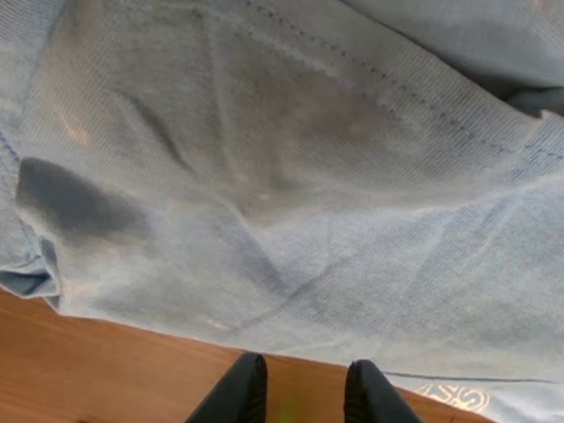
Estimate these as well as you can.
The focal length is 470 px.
Prompt: depth of the blue T-shirt near (322, 168)
Response: 125 mm.

Prompt: Is the blue T-shirt near (322, 168) on the gripper's line, within 50 mm? (Y/N)
Response: Y.

